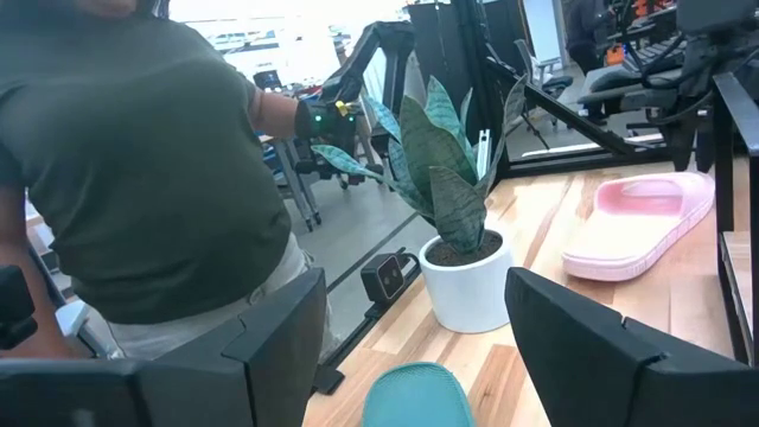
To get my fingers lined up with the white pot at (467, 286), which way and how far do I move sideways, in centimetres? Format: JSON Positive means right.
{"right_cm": 7.0}
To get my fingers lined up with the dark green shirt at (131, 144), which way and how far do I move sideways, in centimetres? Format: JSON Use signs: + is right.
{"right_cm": -29.5}
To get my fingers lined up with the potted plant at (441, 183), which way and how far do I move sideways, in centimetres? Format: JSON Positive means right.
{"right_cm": 4.0}
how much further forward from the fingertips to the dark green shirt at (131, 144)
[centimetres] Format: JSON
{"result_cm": 33.8}
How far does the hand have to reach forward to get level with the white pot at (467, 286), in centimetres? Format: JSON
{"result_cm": 21.8}
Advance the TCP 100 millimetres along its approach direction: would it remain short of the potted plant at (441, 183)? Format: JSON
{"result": true}
